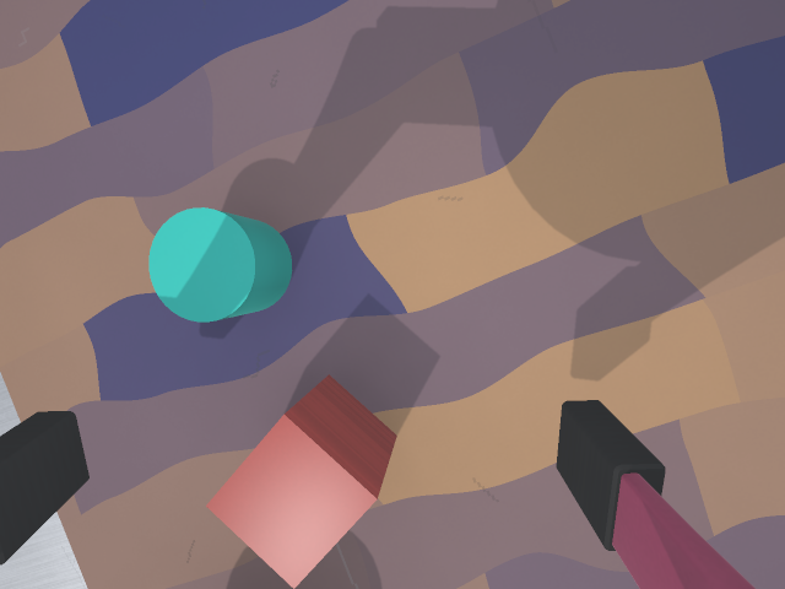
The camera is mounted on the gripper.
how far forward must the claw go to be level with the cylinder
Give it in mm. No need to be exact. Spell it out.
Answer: seventeen millimetres
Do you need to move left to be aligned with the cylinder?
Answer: yes
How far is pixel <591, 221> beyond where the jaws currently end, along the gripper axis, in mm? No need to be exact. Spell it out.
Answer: twenty-eight millimetres
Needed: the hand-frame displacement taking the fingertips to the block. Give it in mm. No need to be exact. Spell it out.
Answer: three millimetres to the left, six millimetres down and four millimetres back
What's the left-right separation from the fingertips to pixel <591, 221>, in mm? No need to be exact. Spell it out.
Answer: sixty-two millimetres to the right
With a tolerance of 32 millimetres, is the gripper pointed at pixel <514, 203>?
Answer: no
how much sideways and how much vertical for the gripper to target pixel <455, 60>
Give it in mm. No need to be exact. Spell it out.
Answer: thirty millimetres to the right and seventy-nine millimetres up
